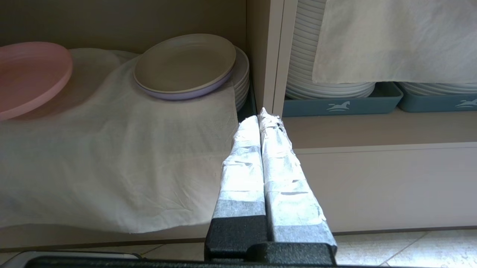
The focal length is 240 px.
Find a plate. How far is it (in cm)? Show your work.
Position in the image: (184, 65)
Edges: (135, 66), (234, 61)
Span in pixels = √((234 - 135)² + (66 - 61)²) = 99 px
Actual span ≈ 18.3 cm
Depth = focal length × actual span / span in pixels = 240 × 18.3 / 99 = 44.4 cm
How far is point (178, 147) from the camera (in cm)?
40.3
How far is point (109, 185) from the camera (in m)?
0.427
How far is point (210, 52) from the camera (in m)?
0.480
